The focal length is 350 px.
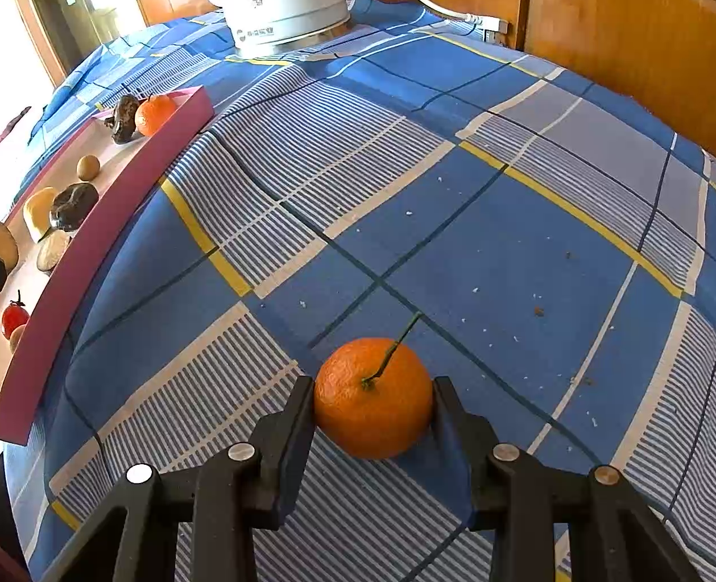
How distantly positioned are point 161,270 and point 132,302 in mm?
24

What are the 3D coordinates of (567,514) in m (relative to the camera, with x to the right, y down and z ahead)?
(0.049, 0.053, 0.059)

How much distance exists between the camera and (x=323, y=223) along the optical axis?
17.7cm

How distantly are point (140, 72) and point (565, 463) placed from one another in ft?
2.04

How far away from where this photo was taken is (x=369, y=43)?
31.2cm

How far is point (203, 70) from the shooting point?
34.1cm

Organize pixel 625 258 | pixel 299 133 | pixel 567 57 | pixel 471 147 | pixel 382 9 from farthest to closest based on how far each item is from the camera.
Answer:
pixel 382 9 → pixel 567 57 → pixel 299 133 → pixel 471 147 → pixel 625 258

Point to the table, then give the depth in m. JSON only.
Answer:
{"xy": [494, 236], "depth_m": 0.165}

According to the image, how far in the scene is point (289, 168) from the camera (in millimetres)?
204

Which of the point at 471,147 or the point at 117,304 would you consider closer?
the point at 117,304

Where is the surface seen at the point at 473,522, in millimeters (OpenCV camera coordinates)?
(25, 52, 63)

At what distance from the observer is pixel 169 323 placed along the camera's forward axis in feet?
0.50

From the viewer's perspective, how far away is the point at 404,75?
0.823 ft

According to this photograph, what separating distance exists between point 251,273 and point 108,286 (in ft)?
0.27

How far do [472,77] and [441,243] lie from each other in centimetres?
18.9

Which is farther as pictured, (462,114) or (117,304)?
(462,114)

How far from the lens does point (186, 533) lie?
103 mm

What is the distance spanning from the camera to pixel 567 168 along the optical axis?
0.18m
